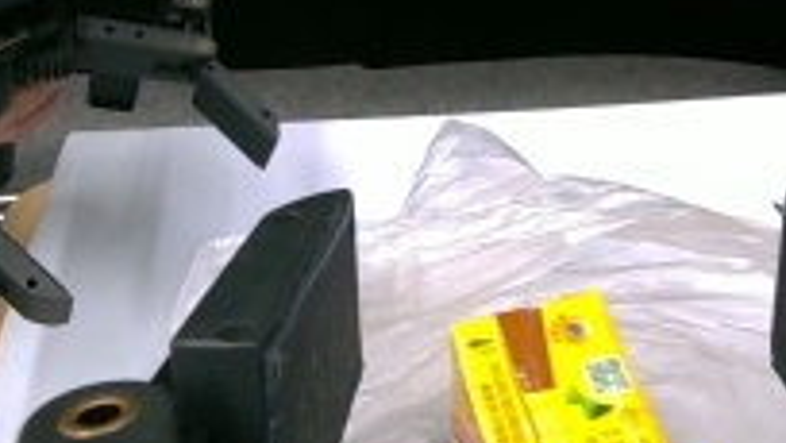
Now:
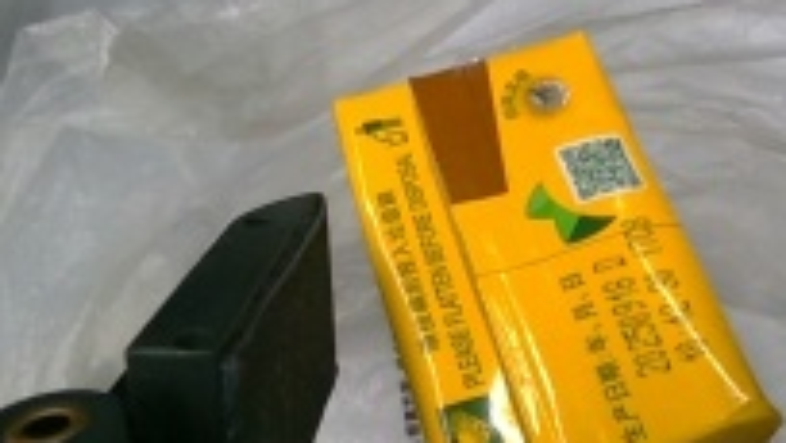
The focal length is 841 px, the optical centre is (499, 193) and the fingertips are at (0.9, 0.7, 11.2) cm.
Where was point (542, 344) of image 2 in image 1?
out of view
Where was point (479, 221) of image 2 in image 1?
[540, 404]
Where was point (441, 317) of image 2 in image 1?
out of view
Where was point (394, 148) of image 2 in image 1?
[489, 357]
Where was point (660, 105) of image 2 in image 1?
[638, 326]
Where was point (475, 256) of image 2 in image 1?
[538, 424]
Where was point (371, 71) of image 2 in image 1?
[457, 298]
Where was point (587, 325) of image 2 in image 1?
out of view
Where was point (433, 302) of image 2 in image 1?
out of view
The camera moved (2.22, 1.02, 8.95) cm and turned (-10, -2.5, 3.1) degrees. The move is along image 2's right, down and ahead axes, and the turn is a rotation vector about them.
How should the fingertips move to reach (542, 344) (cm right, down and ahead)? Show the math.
In image 1: out of view, so can't triangulate
Depth ≈ 9.8 cm
Right of the camera = (x − centre x) × depth / focal length = (542 − 499) × 9.8 / 841 = 0.5 cm
Down from the camera = (y − centre y) × depth / focal length = (344 − 193) × 9.8 / 841 = 1.8 cm
From the fingertips = (right, down, depth) − fingertips = (0.5, 1.8, 9.8) − (0.9, 0.7, 11.2) = (-0.4, 1.1, -1.4) cm
Between the fingers? yes
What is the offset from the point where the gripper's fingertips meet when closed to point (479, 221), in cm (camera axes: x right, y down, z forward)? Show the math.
In image 1: (540, 404)
Lens distortion: small
Without the rotation = (540, 404) rotated by (10, 2.5, -3.1) degrees = (583, 250)
Shift in x = 583 − 479 = 104 px
Pixels from centre = 583 − 499 = 84 px
Depth = (focal length × move right − pixels from centre × move ahead) / shift = (841 × 2.22 − 84 × 8.95) / 104 = (1867.02 − 751.8) / 104 = 1115.22 / 104 = 10.7 cm
Right of the camera = (x − centre x) × depth / focal length = (479 − 499) × 10.7 / 841 = -0.3 cm
Down from the camera = (y − centre y) × depth / focal length = (221 − 193) × 10.7 / 841 = 0.4 cm
From the fingertips = (right, down, depth) − fingertips = (-0.3, 0.4, 10.7) − (0.9, 0.7, 11.2) = (-1.2, -0.3, -0.5) cm
Between the fingers? yes
